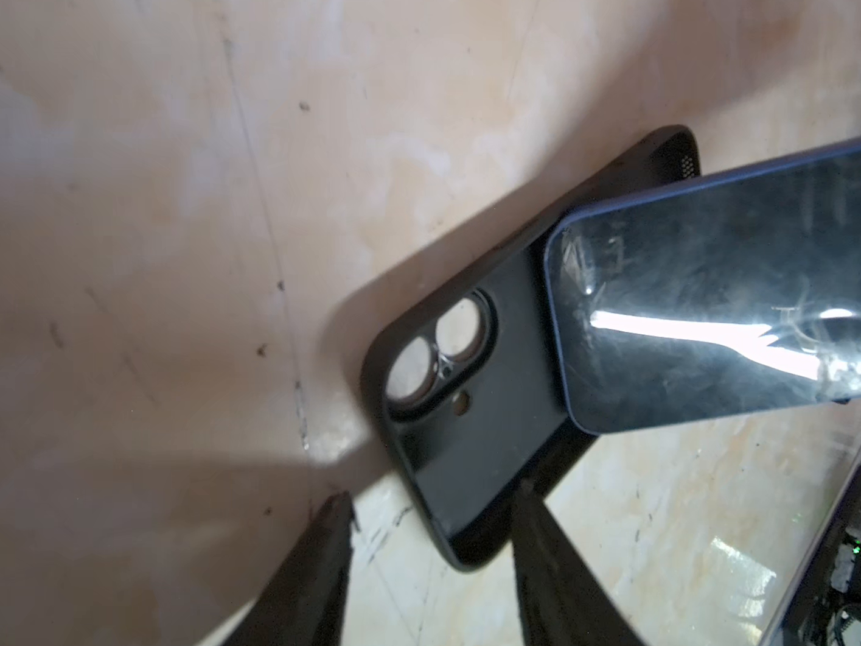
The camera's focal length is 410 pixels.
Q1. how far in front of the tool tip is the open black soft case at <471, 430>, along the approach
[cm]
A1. 2.5 cm along the approach axis.

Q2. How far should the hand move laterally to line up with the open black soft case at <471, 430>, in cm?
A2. It's 1.2 cm to the right.

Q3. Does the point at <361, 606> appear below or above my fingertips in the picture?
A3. In the picture, the point at <361, 606> is below the fingertips.

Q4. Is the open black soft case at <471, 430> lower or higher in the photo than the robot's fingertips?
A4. In the photo, the open black soft case at <471, 430> appears higher than the robot's fingertips.

